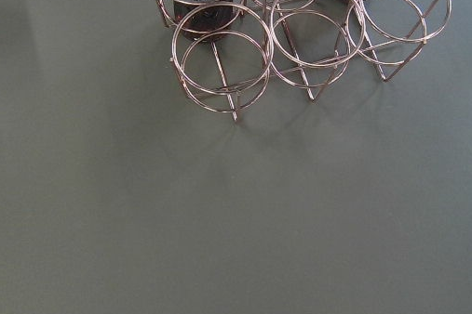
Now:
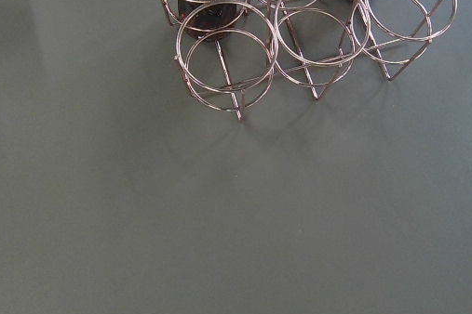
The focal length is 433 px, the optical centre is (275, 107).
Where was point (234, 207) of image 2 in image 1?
[230, 208]
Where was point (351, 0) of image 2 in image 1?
[346, 2]
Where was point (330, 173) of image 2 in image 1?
[325, 173]
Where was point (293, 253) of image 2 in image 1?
[289, 253]
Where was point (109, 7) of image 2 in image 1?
[105, 9]
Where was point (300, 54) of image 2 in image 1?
[295, 55]
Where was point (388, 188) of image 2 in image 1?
[384, 188]
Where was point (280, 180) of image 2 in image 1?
[276, 181]
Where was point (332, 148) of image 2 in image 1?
[328, 148]
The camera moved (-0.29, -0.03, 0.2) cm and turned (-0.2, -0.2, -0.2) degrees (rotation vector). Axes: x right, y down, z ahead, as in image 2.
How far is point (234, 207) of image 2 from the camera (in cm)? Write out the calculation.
Match in image 1: (230, 208)
Lens distortion: small
Corrected for the turn = (230, 208) rotated by (0.2, 0.2, 0.2) degrees = (231, 206)
Parallax in x = 231 - 234 = -3 px, too small to triangulate
Depth ~ 42.6 cm
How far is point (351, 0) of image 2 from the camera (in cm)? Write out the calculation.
Match in image 1: (346, 2)
Lens distortion: small
Corrected for the turn = (346, 2) rotated by (0.2, 0.2, 0.2) degrees = (348, 1)
Parallax in x = 348 - 351 = -3 px, too small to triangulate
Depth ~ 49.6 cm
